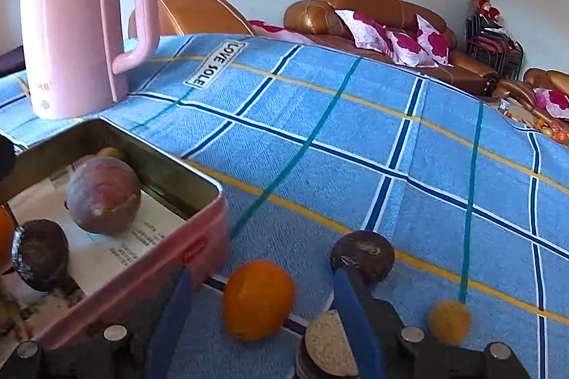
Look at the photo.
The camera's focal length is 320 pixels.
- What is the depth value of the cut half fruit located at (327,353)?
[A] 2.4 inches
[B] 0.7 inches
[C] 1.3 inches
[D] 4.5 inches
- D
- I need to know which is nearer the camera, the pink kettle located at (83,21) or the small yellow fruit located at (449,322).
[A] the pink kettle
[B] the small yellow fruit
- B
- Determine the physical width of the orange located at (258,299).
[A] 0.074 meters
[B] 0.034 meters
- B
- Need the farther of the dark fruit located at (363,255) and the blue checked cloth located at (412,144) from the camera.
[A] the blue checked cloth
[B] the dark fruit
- A
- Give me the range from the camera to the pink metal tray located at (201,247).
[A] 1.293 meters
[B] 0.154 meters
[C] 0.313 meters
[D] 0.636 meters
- B
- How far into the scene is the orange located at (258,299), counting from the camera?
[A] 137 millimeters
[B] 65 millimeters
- A
